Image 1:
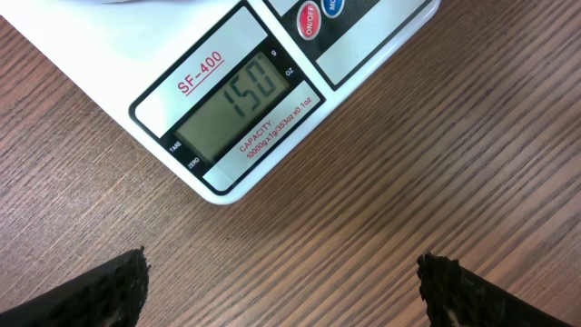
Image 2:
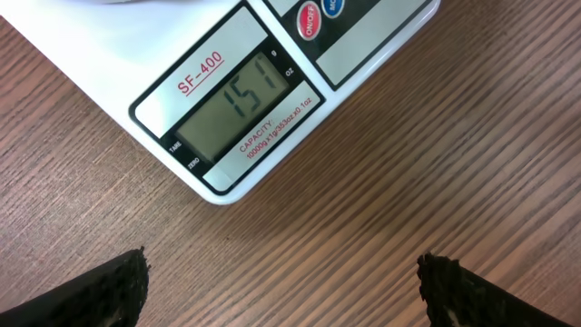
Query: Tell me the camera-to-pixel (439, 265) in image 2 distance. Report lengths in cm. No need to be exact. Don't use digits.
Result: Nine centimetres.
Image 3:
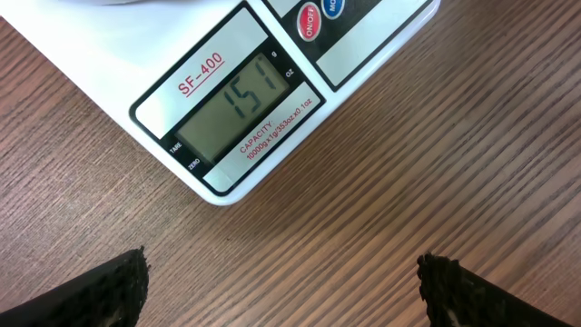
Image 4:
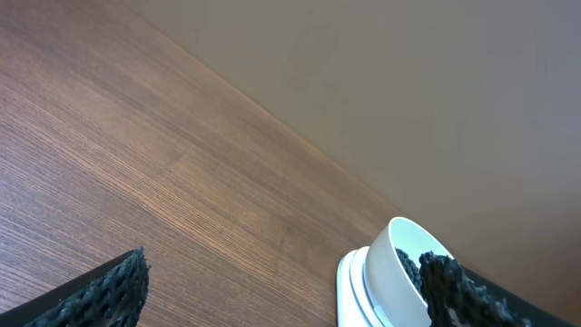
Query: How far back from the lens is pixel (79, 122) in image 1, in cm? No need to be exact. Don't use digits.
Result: Fourteen centimetres.
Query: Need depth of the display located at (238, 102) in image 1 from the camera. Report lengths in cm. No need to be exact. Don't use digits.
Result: Thirteen centimetres.
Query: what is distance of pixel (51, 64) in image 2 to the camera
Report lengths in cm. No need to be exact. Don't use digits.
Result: Thirteen centimetres.
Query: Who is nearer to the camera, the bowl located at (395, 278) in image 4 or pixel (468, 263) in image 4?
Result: The bowl located at (395, 278) in image 4.
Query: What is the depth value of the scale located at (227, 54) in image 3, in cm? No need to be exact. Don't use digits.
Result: Twelve centimetres.
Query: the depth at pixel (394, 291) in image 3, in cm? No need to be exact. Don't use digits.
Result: Eighteen centimetres.
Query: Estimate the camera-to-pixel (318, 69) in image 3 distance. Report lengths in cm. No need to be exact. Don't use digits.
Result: Thirteen centimetres.
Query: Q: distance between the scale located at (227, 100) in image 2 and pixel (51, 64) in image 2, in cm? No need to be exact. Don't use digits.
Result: Eight centimetres.
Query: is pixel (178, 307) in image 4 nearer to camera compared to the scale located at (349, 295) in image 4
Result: Yes.
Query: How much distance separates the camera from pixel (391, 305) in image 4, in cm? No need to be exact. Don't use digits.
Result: Twenty-nine centimetres.
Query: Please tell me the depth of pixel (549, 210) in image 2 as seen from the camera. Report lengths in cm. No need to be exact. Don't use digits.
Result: Nineteen centimetres.
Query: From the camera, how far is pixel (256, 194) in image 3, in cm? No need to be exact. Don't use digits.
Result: Sixteen centimetres.
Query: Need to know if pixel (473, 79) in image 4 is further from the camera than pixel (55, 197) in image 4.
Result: Yes.
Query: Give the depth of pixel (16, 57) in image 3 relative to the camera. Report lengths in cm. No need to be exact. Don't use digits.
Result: Thirteen centimetres.
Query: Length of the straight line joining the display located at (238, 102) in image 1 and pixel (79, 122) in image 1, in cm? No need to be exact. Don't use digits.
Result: Eight centimetres.
